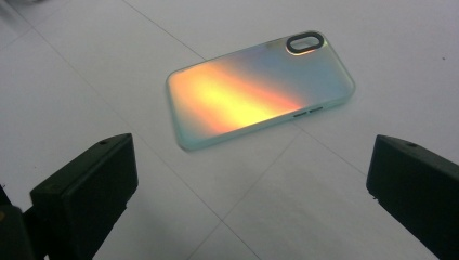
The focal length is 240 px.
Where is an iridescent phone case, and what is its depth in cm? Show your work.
Position in the image: (260, 86)
Edge pixels: (171, 114), (340, 61)
Size in the image = √((340 − 171)² + (114 − 61)²) = 177 px
Real size ≈ 15.4 cm
Distance = focal length × real size ÷ size in the image = 240 × 15.4 ÷ 177 = 20.9 cm
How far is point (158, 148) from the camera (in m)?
0.196
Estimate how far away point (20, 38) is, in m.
0.264
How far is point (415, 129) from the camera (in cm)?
17.8
